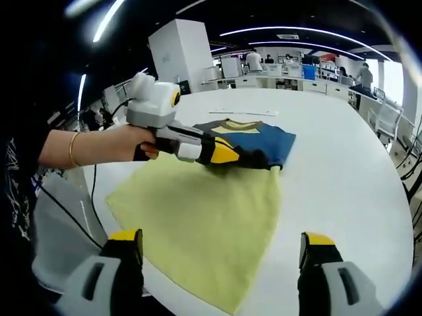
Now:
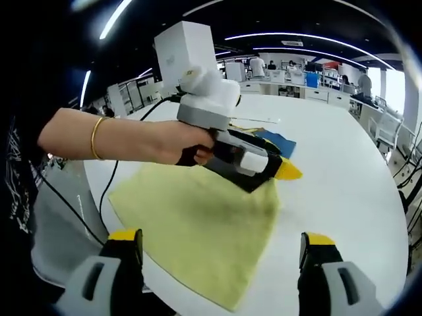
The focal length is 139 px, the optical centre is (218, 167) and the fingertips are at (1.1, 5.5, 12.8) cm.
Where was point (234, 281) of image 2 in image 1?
[234, 282]
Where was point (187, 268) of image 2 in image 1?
[186, 270]
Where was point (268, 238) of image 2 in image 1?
[269, 237]
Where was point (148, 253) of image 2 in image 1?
[146, 257]
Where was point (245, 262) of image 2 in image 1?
[245, 262]
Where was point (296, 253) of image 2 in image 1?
[297, 253]
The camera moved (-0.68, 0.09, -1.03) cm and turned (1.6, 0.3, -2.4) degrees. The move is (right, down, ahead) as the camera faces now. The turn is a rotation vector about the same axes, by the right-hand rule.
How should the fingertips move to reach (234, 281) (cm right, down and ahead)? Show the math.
Match in image 1: (234, 282)
Lens distortion: too large to triangulate
Depth by eye ≈ 12.5 cm
Right of the camera ≈ 2.0 cm
Down from the camera ≈ 13.8 cm
From the fingertips = (right, down, depth) − fingertips = (2.0, 13.8, 12.5) − (1.1, 5.5, 12.8) = (0.9, 8.3, -0.3) cm
Would the fingertips close on that exact spot? no
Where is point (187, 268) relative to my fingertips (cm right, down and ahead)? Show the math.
Match in image 1: (186, 270)
Lens distortion: too large to triangulate
Depth by eye ≈ 14.5 cm
Right of the camera ≈ -4.1 cm
Down from the camera ≈ 13.4 cm
From the fingertips = (right, down, depth) − fingertips = (-4.1, 13.4, 14.5) − (1.1, 5.5, 12.8) = (-5.2, 7.9, 1.7) cm
Would the fingertips close on that exact spot? no
